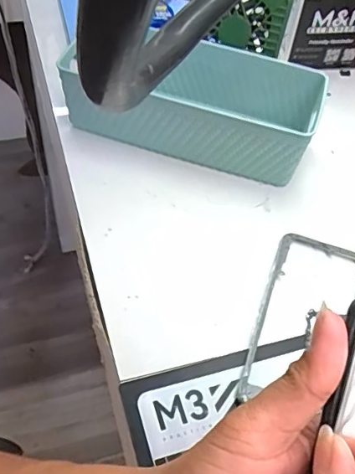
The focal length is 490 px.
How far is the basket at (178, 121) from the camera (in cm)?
48.2
